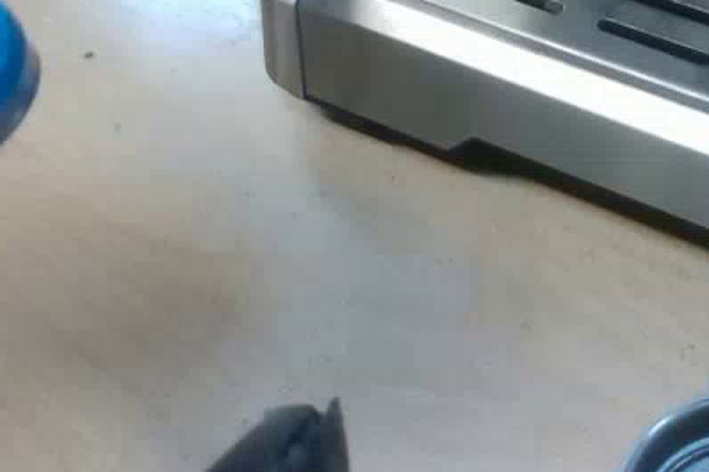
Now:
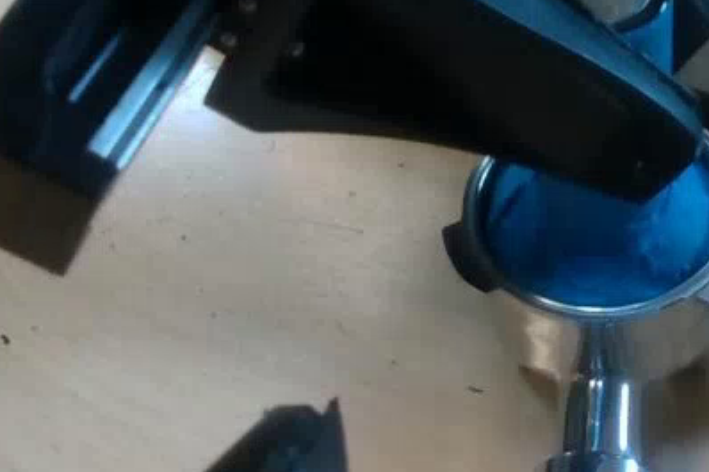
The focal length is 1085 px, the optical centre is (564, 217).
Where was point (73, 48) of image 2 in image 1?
out of view
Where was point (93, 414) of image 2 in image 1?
out of view
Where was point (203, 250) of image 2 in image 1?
hidden
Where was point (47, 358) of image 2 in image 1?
out of view
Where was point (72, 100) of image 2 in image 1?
out of view
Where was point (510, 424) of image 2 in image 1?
out of view
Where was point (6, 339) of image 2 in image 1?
out of view
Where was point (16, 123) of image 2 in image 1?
out of view
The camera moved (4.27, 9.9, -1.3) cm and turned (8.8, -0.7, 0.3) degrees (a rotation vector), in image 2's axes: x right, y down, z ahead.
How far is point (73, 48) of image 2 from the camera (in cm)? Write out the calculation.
Same point in image 1: out of view, so can't triangulate
Depth by eye ≈ 13.3 cm
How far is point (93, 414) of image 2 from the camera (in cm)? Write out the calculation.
Same point in image 1: out of view, so can't triangulate
Depth by eye ≈ 27.6 cm
